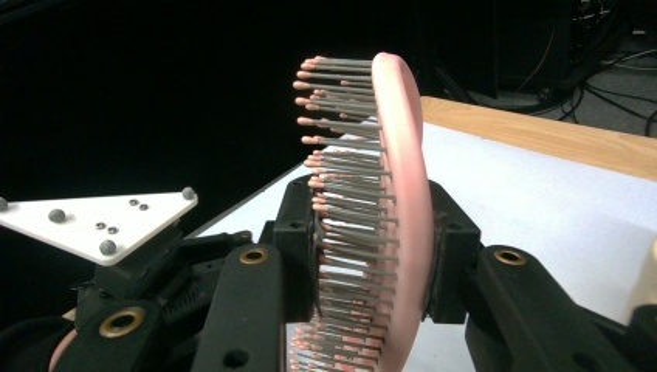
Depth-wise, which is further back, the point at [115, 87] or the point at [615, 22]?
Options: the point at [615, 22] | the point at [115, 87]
the point at [615, 22]
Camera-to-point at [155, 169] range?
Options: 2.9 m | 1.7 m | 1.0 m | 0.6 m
1.0 m
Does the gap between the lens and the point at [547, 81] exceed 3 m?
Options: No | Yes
No
